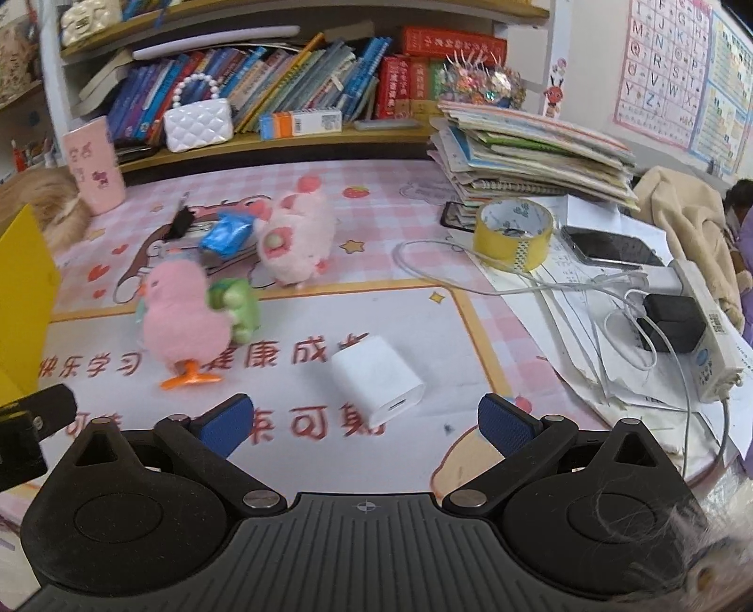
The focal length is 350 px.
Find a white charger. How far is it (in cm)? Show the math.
Location: (370, 373)
Endpoints: (351, 345), (401, 412)
Apparent size = √((401 - 351)² + (412 - 345)²) = 84 px
Real size ≈ 5.6 cm
Distance from the camera = focal length · real size / apparent size = 350 · 5.6 / 84 = 23.3 cm
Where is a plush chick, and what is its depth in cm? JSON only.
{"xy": [184, 332], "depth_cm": 20.9}
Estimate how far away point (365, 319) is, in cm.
29.3
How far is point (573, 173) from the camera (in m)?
0.370
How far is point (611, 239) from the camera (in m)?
0.376
